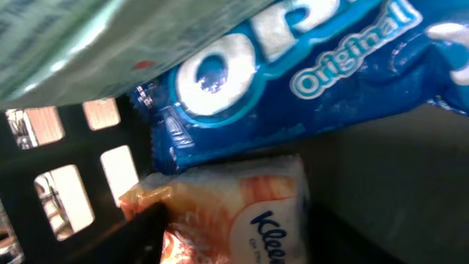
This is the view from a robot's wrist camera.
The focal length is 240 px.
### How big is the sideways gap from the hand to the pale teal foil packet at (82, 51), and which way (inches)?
left by 1.0

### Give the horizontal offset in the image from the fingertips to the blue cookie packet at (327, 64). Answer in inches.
right by 1.0

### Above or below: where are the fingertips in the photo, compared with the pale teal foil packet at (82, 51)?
below

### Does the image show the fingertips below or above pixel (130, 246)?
above

